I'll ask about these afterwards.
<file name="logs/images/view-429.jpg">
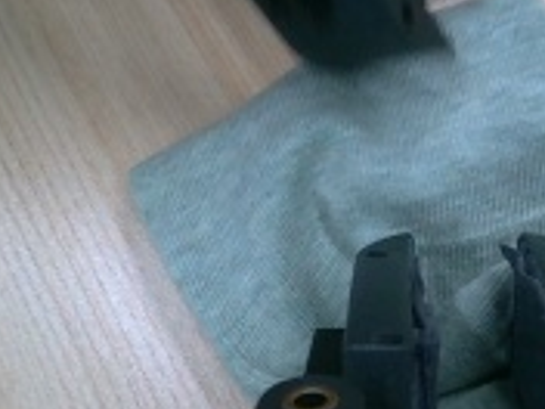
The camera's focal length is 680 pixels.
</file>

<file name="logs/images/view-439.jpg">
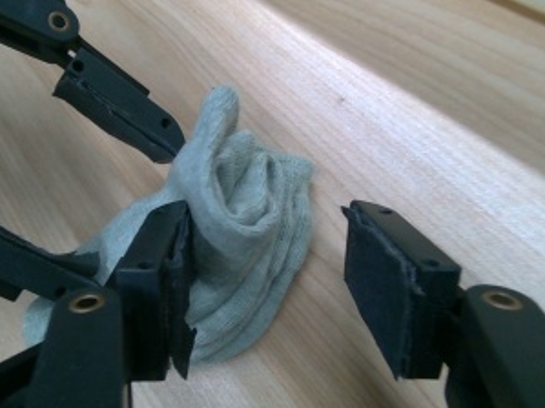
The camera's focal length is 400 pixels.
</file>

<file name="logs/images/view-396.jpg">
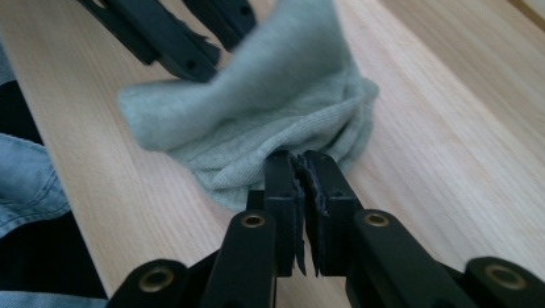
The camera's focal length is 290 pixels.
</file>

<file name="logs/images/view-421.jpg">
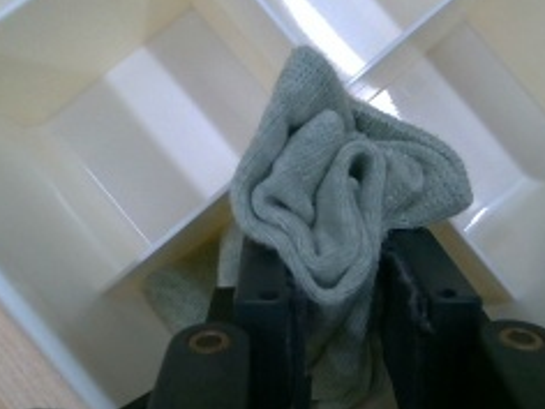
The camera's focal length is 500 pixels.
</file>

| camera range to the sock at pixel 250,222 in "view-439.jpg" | 0.091 metres |
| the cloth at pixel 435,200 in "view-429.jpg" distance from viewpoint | 0.093 metres |
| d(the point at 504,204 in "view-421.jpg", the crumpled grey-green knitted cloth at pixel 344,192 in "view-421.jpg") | 0.085 metres |
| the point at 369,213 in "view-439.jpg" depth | 0.091 metres |
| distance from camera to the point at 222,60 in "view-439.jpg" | 0.157 metres |
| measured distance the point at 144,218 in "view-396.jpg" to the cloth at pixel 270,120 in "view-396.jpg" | 0.074 metres |
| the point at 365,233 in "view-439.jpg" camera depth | 0.088 metres |
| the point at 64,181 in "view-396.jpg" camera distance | 0.133 metres |
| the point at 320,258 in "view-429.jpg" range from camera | 0.098 metres |
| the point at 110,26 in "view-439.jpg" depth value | 0.178 metres |
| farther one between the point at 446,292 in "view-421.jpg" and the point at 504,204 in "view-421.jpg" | the point at 504,204 in "view-421.jpg" |
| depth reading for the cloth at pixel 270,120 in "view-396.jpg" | 0.096 metres |
